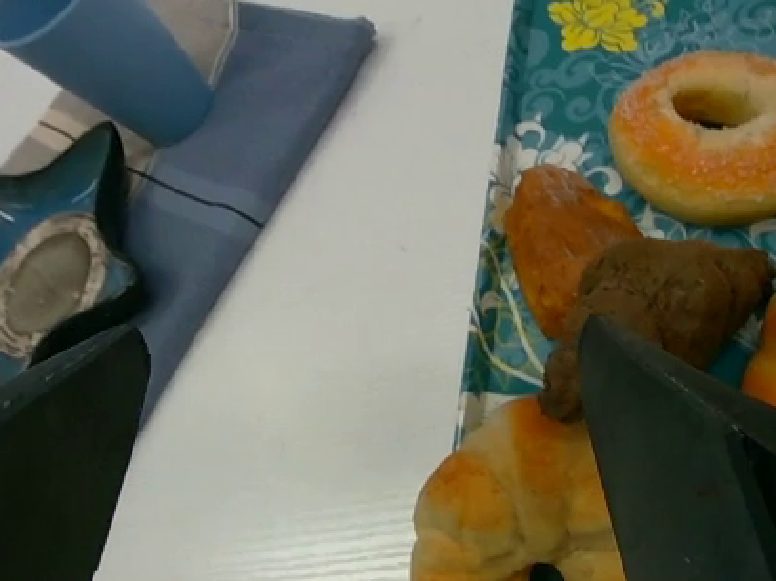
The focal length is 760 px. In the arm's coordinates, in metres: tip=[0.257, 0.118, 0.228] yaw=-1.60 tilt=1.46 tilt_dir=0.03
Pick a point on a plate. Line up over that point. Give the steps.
Plate: at (609, 6)
Going straight down, the gripper lands at: (562, 507)
Offset right in the picture ≈ 0.054 m
Offset up in the picture ≈ 0.271 m
Picture right, in the arm's axes = (cos(yaw), sin(yaw)) = (cos(-1.60), sin(-1.60)) = (-0.029, -1.000)
Picture up, in the arm's axes = (-sin(yaw), cos(yaw)) = (1.000, -0.029)
Move = offset right × picture right + offset up × picture up = 0.054 × (-0.029, -1.000) + 0.271 × (1.000, -0.029) = (0.269, -0.062) m
New position = tip + move = (0.257, 0.118) + (0.269, -0.062) = (0.526, 0.056) m
Length of the move = √(0.269² + (-0.062)²) = 0.276 m
Lined up already (within 0.02 m)? 0.276 ≥ 0.02, so no
